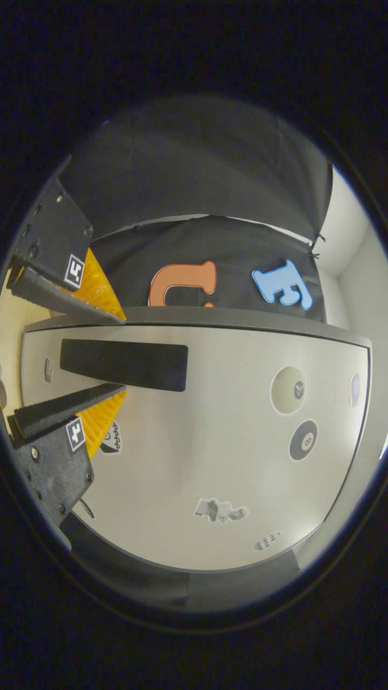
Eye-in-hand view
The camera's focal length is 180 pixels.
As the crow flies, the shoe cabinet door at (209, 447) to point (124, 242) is 92.9 cm.
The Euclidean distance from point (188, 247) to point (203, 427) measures 77.2 cm.
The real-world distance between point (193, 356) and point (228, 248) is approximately 78.5 cm.
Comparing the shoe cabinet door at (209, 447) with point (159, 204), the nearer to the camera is the shoe cabinet door at (209, 447).
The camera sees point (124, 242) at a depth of 71.2 cm.
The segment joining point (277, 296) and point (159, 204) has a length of 78.7 cm.
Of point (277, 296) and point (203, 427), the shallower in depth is point (203, 427).
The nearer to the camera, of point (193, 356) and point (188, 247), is point (193, 356).
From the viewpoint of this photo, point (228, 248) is 71.3 cm away.
